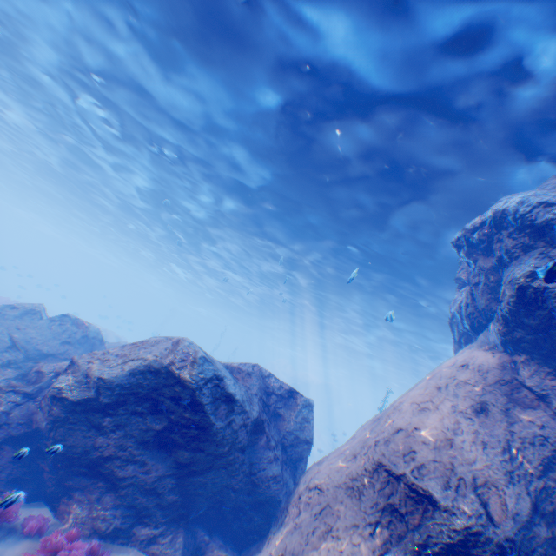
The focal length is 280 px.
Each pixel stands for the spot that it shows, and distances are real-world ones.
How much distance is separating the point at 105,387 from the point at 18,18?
45.9ft

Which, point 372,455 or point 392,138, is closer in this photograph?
point 372,455

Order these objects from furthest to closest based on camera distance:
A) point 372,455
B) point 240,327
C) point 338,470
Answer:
point 240,327 → point 338,470 → point 372,455

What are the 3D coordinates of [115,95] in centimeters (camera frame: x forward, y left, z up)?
(1163, 682, 765)

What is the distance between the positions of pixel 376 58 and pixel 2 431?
11732mm

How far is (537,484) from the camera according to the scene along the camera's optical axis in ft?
14.6

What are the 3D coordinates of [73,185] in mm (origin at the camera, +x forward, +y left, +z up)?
(25031, 18421, 8331)

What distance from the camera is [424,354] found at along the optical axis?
2333cm

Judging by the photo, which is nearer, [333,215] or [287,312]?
[333,215]

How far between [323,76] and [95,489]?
11.0 metres

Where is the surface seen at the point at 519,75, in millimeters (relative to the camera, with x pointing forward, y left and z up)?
(5613, -4868, 4096)

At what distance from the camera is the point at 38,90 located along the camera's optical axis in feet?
45.6

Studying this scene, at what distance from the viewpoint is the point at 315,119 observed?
27.9 ft

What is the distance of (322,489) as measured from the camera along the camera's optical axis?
5.66 m

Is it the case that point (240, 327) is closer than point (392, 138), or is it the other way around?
point (392, 138)

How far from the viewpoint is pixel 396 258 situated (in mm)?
13000

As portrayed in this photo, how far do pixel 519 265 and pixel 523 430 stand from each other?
303cm

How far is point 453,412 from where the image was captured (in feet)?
17.8

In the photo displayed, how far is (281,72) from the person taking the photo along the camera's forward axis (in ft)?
25.3

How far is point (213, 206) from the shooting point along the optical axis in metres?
16.6

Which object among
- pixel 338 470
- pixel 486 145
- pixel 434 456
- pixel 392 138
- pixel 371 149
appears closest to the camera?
pixel 434 456

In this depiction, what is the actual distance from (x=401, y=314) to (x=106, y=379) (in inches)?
674

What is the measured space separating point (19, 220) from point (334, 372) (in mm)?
84445
